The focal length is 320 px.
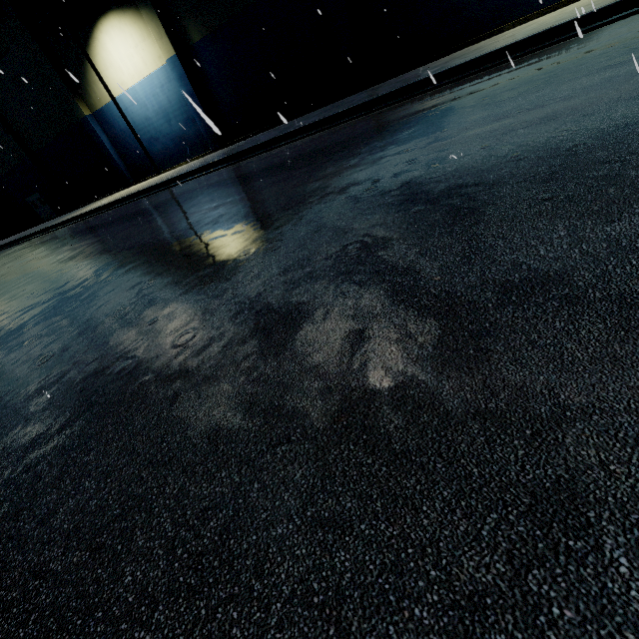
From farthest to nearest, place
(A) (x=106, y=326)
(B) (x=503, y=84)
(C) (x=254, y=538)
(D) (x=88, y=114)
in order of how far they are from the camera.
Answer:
1. (D) (x=88, y=114)
2. (B) (x=503, y=84)
3. (A) (x=106, y=326)
4. (C) (x=254, y=538)

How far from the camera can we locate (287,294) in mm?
2289

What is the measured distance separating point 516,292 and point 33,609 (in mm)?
2275

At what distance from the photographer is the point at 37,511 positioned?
1.49 meters

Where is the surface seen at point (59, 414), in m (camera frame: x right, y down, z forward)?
(-1.71, 0.63, 2.11)

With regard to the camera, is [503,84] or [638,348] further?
[503,84]

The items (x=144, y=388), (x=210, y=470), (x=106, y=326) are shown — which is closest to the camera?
(x=210, y=470)

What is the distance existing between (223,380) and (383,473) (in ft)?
3.41

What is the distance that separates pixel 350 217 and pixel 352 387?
208cm

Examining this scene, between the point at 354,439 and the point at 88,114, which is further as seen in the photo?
the point at 88,114

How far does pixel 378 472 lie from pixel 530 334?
2.68 feet

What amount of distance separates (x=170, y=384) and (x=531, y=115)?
4.46 meters

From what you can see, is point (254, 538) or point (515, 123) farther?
point (515, 123)

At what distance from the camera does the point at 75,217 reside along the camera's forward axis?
17.5 metres

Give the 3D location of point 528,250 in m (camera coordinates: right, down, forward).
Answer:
(1.12, -0.37, 1.70)

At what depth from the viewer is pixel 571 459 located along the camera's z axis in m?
0.90

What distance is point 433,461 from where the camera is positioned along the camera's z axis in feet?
3.39

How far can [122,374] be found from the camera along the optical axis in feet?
7.30

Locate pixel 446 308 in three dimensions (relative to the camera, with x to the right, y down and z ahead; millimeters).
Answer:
(629, -57, 1579)

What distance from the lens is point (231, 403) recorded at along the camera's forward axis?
1.59m

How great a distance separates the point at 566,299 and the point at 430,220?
1.24 metres

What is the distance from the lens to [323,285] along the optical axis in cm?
220

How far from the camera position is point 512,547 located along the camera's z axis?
2.64 ft
